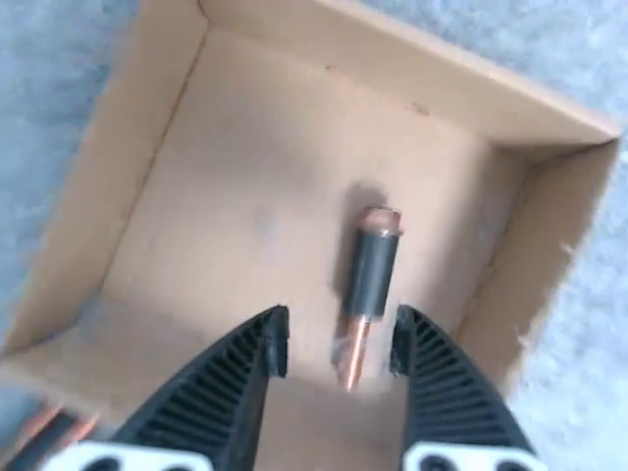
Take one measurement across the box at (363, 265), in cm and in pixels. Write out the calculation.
Actual size ≈ 15.5 cm
Edge pixels: (81, 150), (532, 334)
Size in the image = √((532 - 81)² + (334 - 150)²) = 487 px
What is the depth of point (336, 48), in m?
0.162
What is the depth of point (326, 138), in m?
0.187
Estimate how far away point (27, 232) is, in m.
0.190
